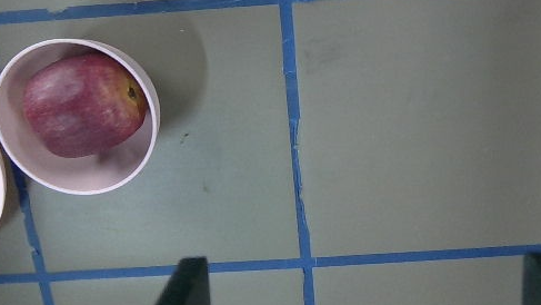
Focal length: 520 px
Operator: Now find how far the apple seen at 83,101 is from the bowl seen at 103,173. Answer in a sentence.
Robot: The distance from the bowl seen at 103,173 to the apple seen at 83,101 is 3 inches.
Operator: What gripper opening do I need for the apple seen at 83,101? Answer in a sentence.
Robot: The width across the apple seen at 83,101 works out to 3 inches.
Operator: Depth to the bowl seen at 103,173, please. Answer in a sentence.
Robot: The bowl seen at 103,173 has a depth from the camera of 16 inches.
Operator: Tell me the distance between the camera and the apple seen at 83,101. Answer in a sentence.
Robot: The distance from the camera to the apple seen at 83,101 comes out to 14 inches.
